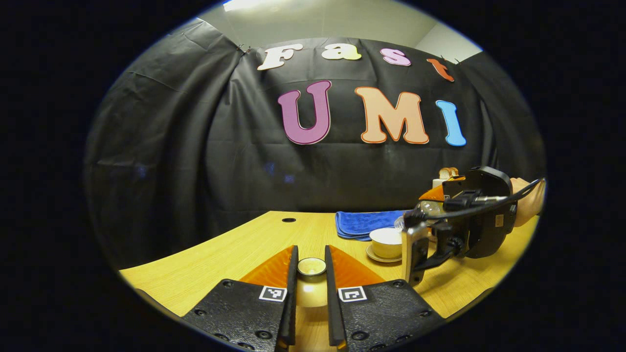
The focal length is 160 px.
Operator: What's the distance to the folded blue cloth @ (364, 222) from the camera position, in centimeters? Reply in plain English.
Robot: The camera is separated from the folded blue cloth @ (364, 222) by 45.0 cm.
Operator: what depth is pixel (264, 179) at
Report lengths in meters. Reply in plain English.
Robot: From where the picture was taken, pixel (264, 179) is about 0.708 m away.
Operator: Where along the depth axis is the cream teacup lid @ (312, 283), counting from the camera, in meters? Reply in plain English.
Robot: The range from the camera to the cream teacup lid @ (312, 283) is 0.102 m.
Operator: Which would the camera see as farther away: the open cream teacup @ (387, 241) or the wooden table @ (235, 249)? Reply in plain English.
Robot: In this photo, of the open cream teacup @ (387, 241) and the wooden table @ (235, 249), the more distant one is the wooden table.
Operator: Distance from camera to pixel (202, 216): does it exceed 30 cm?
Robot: Yep
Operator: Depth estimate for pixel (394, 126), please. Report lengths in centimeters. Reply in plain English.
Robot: The camera is separated from pixel (394, 126) by 60.2 cm.
